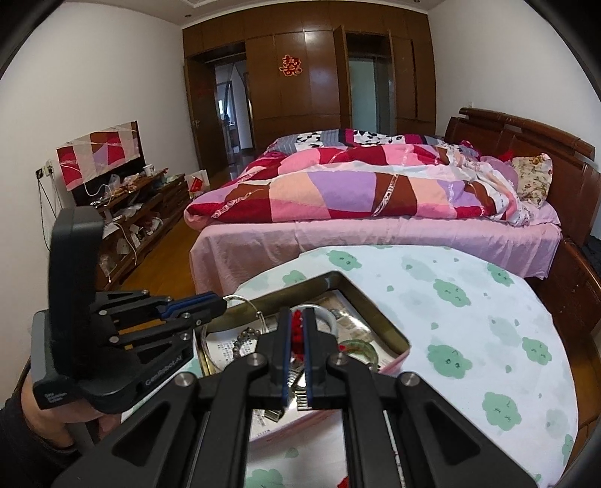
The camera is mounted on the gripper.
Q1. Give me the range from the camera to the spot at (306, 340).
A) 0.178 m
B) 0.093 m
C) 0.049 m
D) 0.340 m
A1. B) 0.093 m

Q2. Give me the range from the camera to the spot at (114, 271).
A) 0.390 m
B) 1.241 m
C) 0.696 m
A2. B) 1.241 m

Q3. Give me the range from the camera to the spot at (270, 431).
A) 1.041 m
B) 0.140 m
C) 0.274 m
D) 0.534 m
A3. B) 0.140 m

